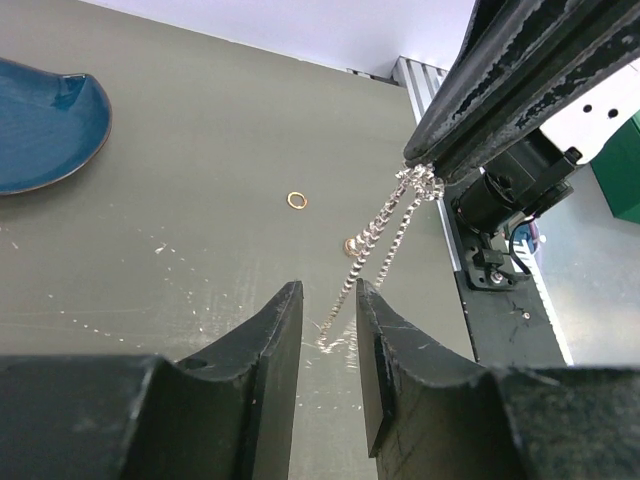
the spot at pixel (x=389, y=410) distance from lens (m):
0.064
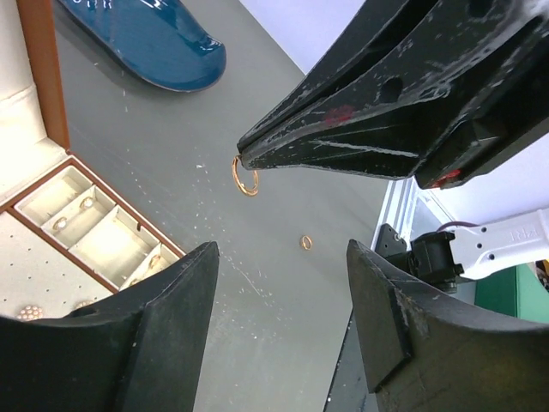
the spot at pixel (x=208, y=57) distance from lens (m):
0.466
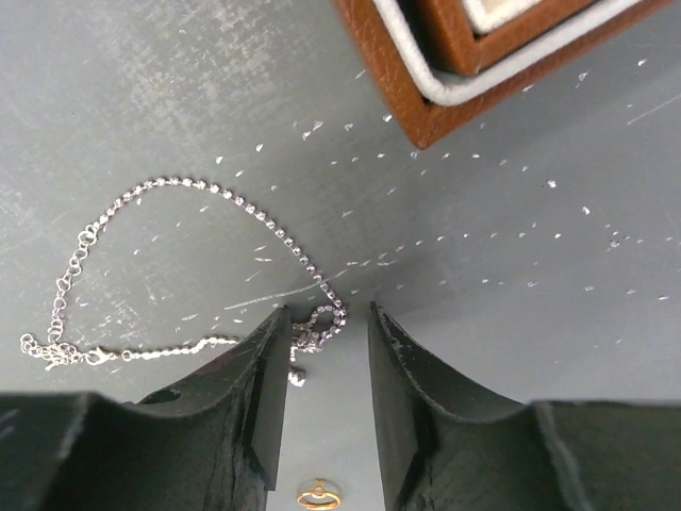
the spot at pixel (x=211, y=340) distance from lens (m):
0.158
